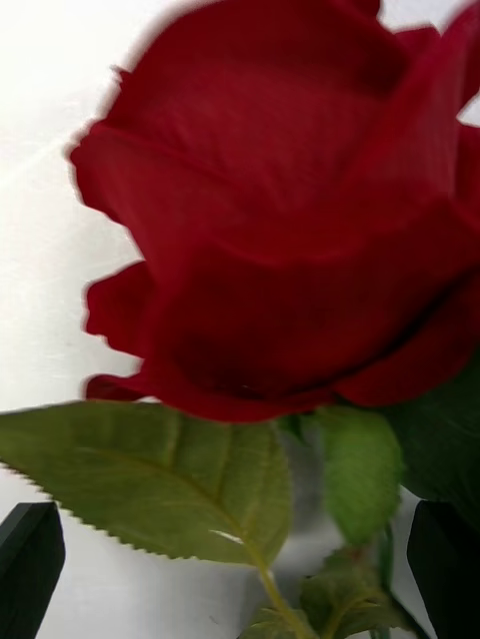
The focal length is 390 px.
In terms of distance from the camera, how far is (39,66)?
12.2cm

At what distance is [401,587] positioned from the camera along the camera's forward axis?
11.7 centimetres

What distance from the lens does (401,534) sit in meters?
0.12

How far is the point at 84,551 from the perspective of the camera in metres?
0.14

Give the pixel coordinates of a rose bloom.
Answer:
[291, 230]

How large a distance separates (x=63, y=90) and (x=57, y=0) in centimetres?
2.6

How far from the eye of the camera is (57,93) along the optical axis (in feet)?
0.40

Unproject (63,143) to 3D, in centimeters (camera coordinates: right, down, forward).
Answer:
(-5.5, -5.6, 12.3)

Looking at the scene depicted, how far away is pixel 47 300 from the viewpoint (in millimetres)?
129

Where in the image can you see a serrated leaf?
[161,479]

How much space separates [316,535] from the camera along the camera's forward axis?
0.12 meters

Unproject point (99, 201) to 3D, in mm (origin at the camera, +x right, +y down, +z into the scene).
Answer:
(-43, -37, 120)

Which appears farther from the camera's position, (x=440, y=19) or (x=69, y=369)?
(x=69, y=369)

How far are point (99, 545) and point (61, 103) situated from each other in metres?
0.15

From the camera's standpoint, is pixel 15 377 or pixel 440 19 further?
pixel 15 377

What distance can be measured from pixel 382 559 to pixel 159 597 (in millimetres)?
75

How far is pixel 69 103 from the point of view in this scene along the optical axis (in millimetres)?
121

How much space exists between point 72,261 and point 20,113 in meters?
0.05
